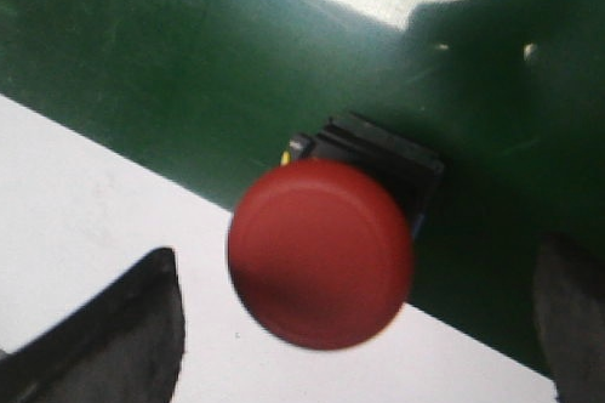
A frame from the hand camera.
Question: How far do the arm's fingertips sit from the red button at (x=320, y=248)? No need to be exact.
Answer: 2 centimeters.

